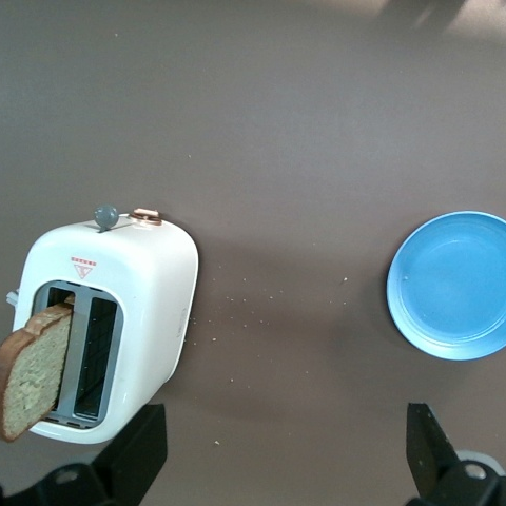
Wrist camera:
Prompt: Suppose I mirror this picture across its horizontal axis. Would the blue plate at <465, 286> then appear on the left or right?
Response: Right

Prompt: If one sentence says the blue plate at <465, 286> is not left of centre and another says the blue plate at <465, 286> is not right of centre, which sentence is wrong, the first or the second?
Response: The second

